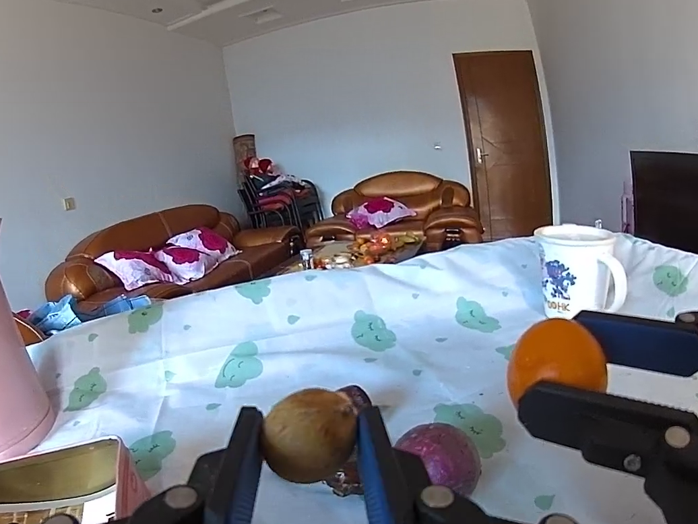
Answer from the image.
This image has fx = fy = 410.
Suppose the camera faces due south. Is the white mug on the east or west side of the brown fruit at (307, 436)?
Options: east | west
west
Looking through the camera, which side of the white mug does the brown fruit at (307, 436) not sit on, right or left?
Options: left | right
right
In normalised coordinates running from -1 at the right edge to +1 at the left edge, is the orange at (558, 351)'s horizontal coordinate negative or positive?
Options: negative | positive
negative
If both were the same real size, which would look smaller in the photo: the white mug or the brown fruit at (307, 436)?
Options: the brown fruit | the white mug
the white mug
